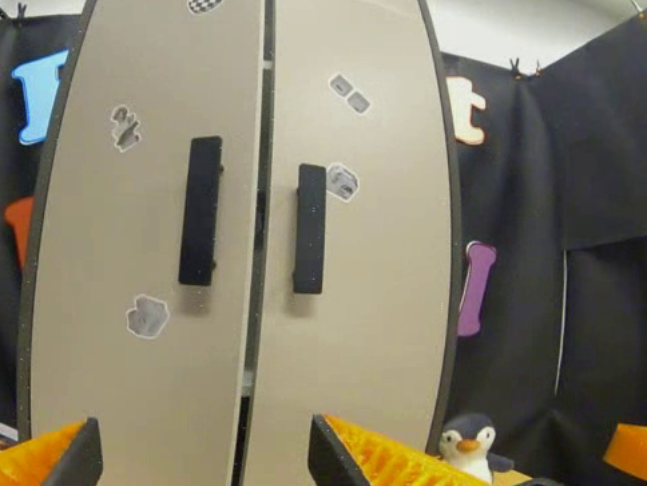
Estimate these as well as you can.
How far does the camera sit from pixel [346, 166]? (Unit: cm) 43.7 cm
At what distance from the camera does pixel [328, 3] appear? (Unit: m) 0.444 m
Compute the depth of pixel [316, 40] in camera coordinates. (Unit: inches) 16.9 in
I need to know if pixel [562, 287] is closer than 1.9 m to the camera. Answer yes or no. yes
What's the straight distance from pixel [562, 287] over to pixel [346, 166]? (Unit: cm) 84.2 cm
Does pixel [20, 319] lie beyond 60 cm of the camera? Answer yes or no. no
